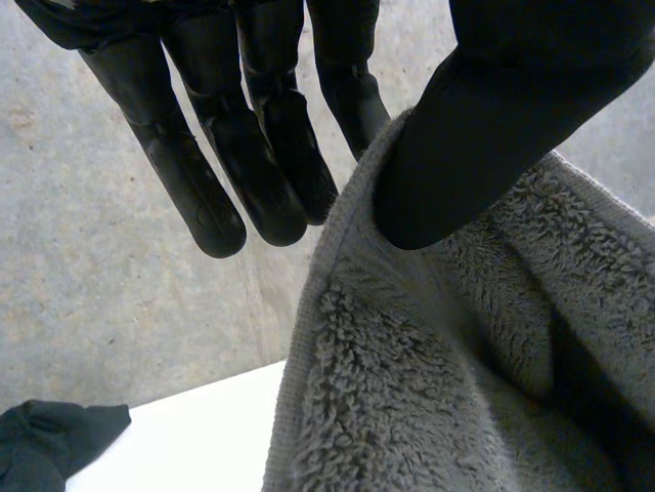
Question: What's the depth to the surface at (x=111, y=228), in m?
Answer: 0.552 m

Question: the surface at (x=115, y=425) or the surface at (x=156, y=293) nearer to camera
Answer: the surface at (x=115, y=425)

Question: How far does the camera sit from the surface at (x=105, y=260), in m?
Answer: 0.550 m

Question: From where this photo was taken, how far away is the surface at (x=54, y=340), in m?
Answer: 0.530 m

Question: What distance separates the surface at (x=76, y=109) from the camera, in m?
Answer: 0.532 m

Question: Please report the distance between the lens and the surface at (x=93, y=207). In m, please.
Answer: 0.543 m

